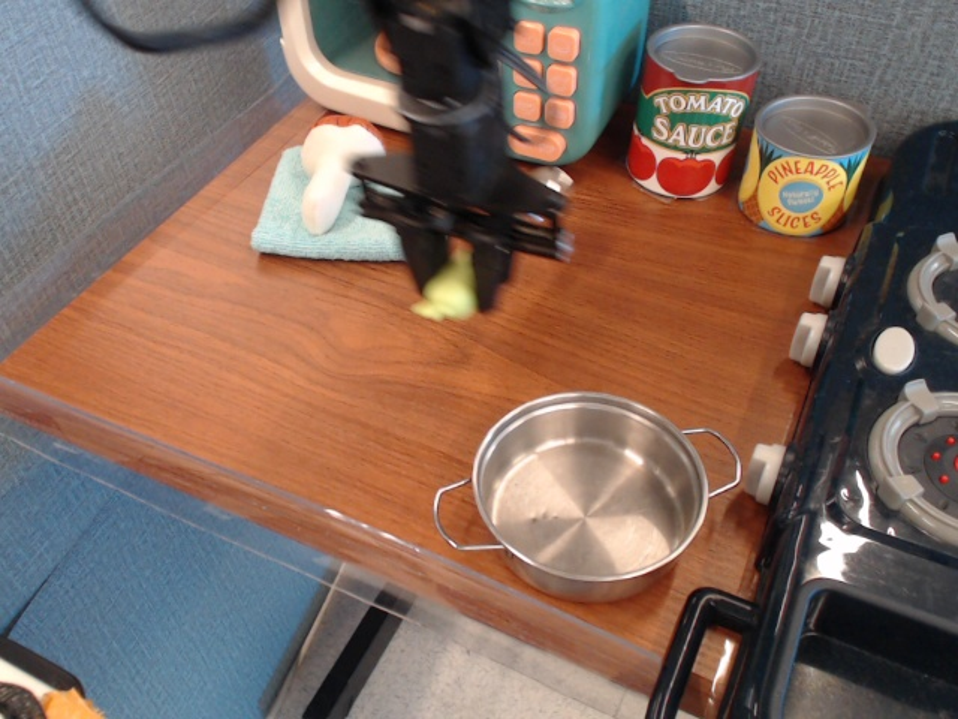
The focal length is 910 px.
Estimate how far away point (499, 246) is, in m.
0.400
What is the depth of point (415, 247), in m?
0.421
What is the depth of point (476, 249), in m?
0.406
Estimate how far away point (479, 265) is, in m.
0.413
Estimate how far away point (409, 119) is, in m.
0.360
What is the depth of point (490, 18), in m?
0.340
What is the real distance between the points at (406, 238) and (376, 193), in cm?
2.9
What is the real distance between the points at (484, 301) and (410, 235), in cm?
4.7
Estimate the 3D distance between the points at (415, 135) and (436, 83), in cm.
2.9
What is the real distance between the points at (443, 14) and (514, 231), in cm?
10.0
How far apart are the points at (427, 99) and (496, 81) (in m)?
0.038
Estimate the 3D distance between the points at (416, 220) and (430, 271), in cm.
3.0
